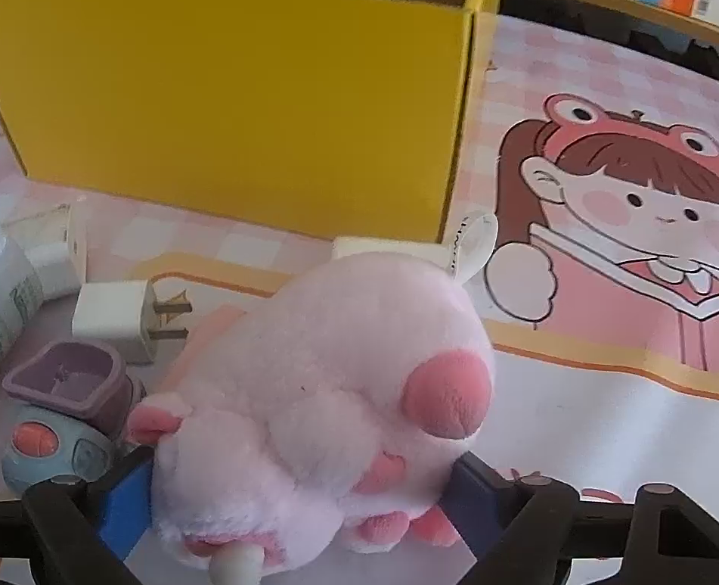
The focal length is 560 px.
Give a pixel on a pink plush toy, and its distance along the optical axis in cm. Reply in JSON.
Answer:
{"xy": [317, 406], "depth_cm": 11.3}

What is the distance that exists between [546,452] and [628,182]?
180mm

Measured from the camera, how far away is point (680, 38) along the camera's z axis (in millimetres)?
580

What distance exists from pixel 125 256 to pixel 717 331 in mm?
282

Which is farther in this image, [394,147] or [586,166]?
[586,166]

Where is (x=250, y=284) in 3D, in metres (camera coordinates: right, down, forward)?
(-0.046, -0.004, 0.237)

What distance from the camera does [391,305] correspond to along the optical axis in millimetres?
119

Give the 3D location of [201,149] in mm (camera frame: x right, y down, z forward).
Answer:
(-67, -62, 231)

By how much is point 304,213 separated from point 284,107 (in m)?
0.055

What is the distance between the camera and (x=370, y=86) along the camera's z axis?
186mm

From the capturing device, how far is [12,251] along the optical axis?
0.177m

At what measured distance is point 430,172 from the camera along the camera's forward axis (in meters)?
0.208

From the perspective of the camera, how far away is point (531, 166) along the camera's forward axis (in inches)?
11.69

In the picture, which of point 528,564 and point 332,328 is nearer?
point 528,564

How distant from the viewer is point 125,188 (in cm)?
26.6

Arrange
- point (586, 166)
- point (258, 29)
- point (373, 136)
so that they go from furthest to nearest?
point (586, 166) → point (373, 136) → point (258, 29)

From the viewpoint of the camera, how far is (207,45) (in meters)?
0.187

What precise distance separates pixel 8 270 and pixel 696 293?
302 millimetres
